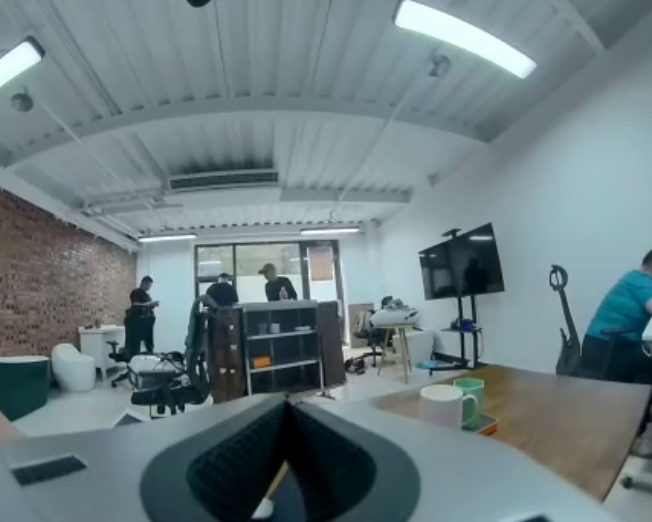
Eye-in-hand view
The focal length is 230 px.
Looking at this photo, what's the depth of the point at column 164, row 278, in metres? Approx. 3.819 m
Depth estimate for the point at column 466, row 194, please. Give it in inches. Approx. 119.2 in
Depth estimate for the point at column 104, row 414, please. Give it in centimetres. Approx. 130.8 cm
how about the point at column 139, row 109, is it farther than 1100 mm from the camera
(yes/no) Yes
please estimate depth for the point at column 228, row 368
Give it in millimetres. Approx. 1927 mm
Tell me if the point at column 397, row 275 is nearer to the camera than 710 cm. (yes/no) Yes
